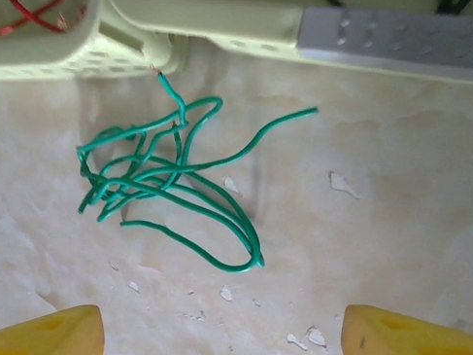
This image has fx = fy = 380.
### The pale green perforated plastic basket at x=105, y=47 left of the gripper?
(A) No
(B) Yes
B

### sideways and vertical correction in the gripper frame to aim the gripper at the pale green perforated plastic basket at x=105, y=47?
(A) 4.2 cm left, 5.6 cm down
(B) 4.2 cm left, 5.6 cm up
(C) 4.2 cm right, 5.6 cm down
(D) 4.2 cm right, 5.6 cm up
B

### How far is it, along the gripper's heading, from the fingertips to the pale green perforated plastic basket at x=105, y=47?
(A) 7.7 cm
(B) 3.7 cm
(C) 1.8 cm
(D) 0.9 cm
A

